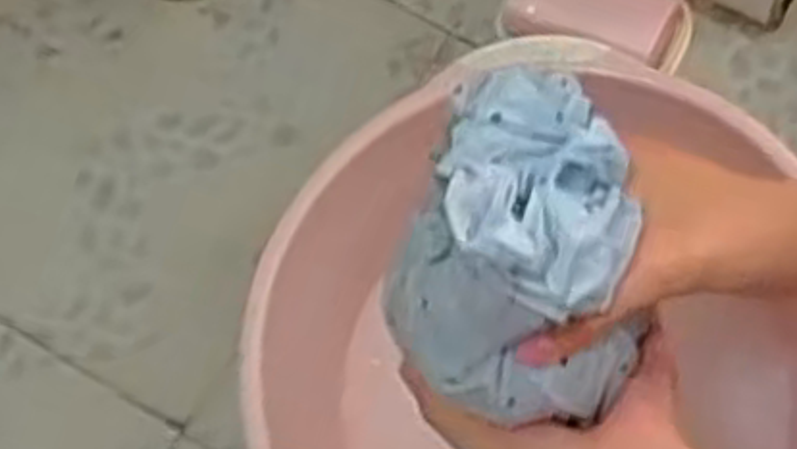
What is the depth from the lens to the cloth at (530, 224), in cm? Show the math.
Edge pixels: (514, 66), (514, 426)
Actual size across the line of sight ~ 12.7 cm
Apparent size = 426 - 66 = 360 px
Focal length ~ 1300 px
Depth = focal length * actual size / apparent size = 1300 * 12.7 / 360 = 45.9 cm
